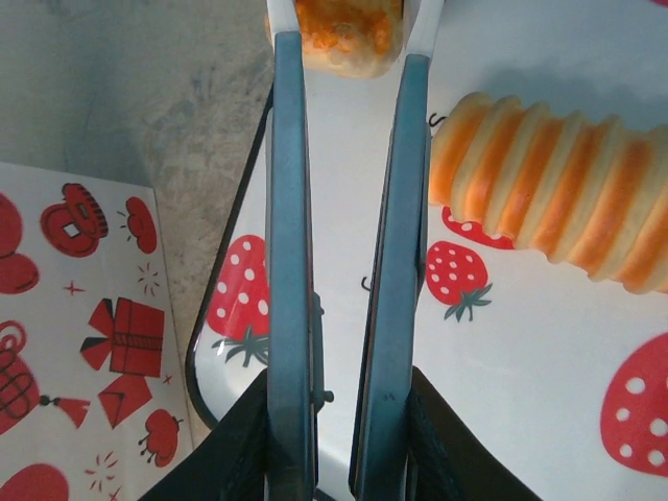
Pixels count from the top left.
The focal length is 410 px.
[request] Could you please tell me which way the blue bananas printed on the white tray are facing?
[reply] The tray is printed with red strawberries, not blue bananas.
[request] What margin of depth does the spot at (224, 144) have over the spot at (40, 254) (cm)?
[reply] about 6.1 cm
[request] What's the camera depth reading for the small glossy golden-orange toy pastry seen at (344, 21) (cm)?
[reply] about 17.6 cm
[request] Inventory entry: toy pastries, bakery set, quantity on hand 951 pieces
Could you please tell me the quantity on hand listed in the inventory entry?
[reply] 951 pieces
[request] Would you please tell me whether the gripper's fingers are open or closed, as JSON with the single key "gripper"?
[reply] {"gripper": "open"}
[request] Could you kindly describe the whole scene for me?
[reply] Two blue-grey gripper fingers reach over a white surface with a dark rim and a printed fruit pattern. A rounded golden-orange item sits near the fingertips, and a ridged, pastry-like item lies to the right. On the left, a white sheet with red drawings rests on a grey surface.
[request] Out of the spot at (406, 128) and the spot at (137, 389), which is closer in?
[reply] the spot at (406, 128)
